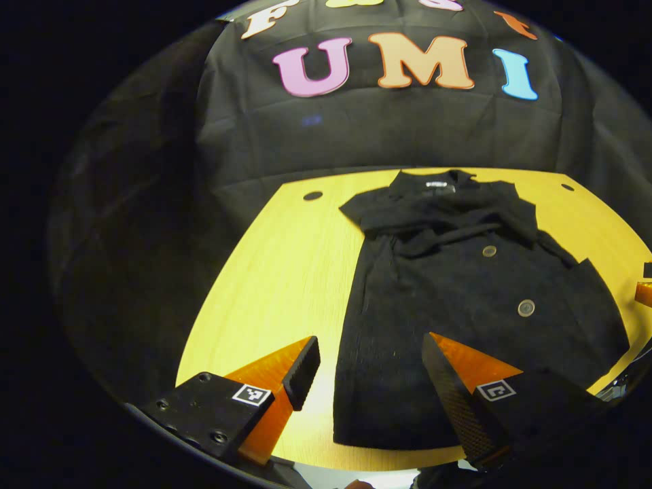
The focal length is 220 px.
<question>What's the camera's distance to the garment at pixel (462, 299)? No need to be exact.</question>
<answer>200 millimetres</answer>
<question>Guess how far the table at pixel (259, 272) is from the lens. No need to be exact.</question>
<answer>331 millimetres</answer>
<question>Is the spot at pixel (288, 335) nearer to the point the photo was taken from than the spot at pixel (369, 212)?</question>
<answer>Yes</answer>
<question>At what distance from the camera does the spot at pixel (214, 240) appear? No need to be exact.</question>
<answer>820 millimetres</answer>
